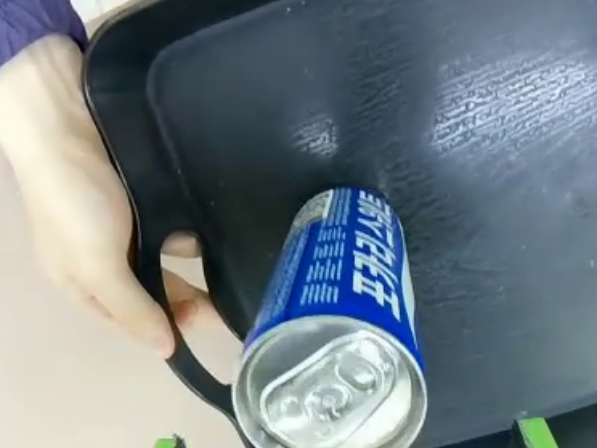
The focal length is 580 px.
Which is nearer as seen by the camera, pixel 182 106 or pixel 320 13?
pixel 320 13

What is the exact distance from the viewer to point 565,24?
253 millimetres

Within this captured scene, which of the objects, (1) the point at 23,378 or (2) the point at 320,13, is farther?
(1) the point at 23,378

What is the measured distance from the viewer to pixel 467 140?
0.919ft

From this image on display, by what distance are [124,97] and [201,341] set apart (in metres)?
0.277

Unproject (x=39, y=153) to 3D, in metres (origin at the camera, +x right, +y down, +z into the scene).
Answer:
(-0.106, -0.031, 0.223)

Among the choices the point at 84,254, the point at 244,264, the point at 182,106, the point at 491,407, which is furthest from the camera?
the point at 491,407

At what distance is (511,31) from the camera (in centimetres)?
25.8

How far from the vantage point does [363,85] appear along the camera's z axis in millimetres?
275

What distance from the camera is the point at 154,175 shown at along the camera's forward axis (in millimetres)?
279

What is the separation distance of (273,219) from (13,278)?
0.317 metres

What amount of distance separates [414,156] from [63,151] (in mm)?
165

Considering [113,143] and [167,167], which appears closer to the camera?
[113,143]

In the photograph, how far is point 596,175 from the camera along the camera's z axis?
0.280 m

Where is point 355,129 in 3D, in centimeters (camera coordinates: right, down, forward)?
(2.8, -4.7, 28.3)

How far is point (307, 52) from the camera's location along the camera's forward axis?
271mm

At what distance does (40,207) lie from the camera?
22.9 cm

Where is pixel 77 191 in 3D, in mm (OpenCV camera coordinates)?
(-90, -14, 226)

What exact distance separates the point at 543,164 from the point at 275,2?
156 mm

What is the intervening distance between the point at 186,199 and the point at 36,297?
279 mm

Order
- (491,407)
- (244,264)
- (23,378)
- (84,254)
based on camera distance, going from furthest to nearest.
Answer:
(23,378) → (491,407) → (244,264) → (84,254)

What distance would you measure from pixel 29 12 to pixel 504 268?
0.871ft

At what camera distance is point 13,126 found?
220 millimetres
